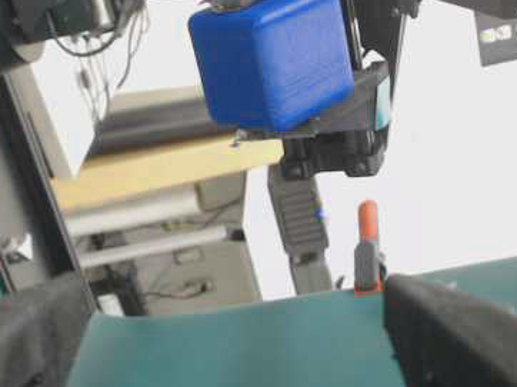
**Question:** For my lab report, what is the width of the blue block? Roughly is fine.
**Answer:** 51 mm.

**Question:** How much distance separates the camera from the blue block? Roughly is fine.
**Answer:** 301 mm.

